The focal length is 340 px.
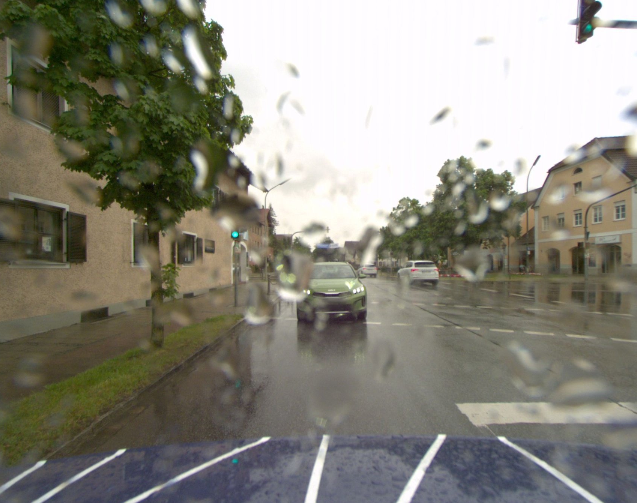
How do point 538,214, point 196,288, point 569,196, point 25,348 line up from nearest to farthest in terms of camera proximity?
point 25,348
point 196,288
point 569,196
point 538,214

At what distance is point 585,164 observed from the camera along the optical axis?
3266cm

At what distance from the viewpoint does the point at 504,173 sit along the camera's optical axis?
121 feet

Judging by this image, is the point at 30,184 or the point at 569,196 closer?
the point at 30,184

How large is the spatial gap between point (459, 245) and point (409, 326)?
31367 millimetres

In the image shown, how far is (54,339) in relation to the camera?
7.14 meters

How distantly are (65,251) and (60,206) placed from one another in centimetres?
98

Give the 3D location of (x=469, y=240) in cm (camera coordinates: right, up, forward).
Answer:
(1668, 117, 3729)

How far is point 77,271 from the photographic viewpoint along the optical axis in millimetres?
8222

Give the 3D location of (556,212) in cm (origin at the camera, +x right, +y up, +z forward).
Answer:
(2571, 410, 3636)

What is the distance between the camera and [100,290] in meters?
8.93

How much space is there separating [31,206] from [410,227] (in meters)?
54.4

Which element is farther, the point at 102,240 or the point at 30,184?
the point at 102,240

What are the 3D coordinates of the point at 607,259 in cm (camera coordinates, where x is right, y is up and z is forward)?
(2758, -79, 3185)

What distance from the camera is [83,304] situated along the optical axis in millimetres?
8325

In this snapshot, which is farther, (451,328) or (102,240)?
(102,240)

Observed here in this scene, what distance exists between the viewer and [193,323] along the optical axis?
9051mm

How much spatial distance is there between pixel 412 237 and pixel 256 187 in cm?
3638

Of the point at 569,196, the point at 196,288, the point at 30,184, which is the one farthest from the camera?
the point at 569,196

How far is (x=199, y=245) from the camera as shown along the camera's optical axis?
15125mm

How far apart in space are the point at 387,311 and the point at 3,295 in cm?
914

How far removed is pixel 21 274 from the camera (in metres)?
6.77

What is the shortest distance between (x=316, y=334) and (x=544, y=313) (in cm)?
720
